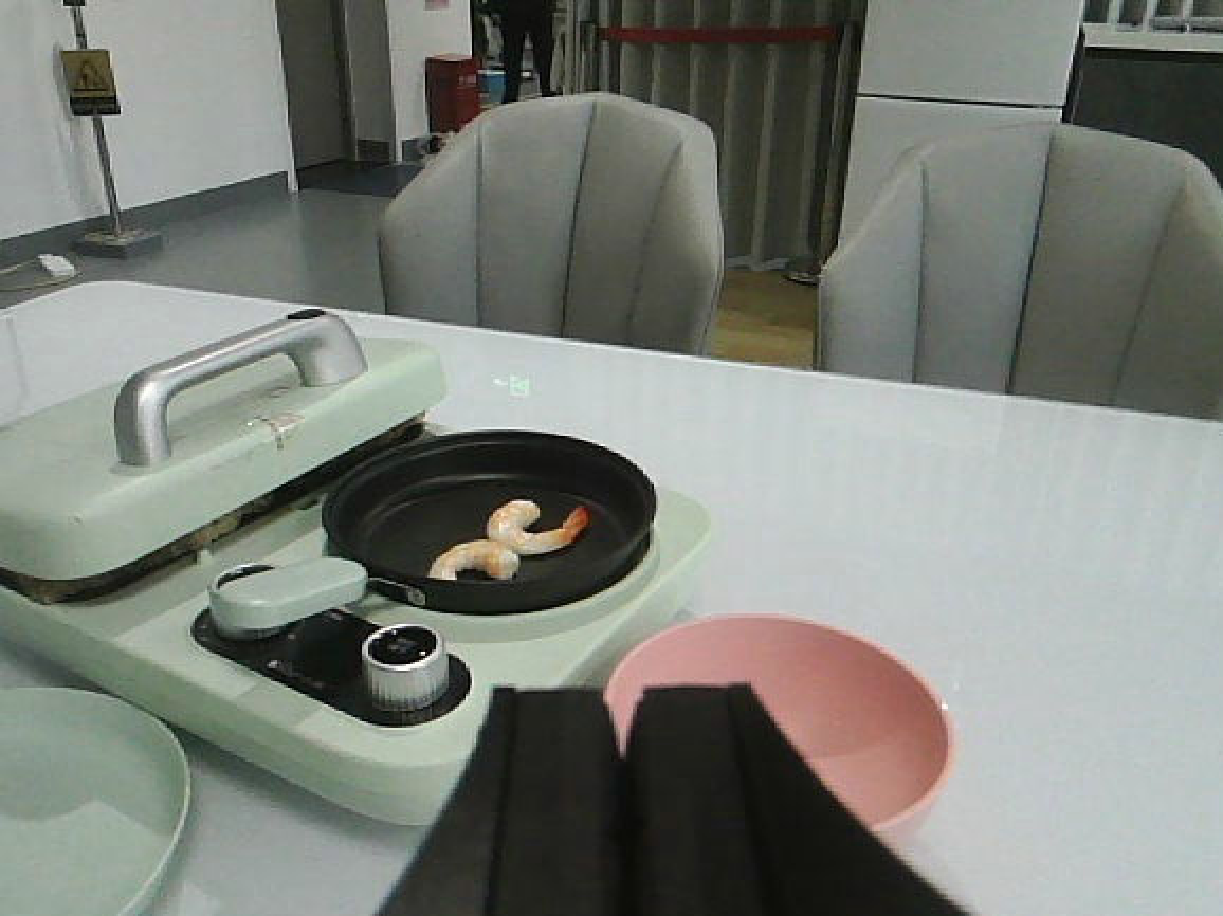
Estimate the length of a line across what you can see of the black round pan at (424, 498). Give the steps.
Real size ~ 15.6 cm
Edges: (324, 522), (652, 522)
Size in the image = 652 - 324 = 328 px
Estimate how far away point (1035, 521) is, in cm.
67.2
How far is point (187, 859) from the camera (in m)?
0.402
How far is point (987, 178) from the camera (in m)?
1.221
